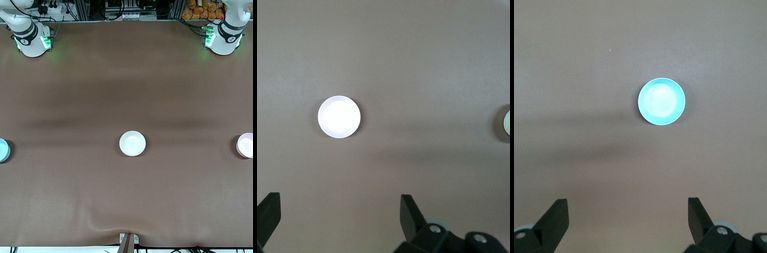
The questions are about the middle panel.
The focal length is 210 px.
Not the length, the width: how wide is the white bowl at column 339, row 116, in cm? Roughly 12.6 centimeters.
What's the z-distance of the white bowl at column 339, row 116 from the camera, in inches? About 24.2 inches.
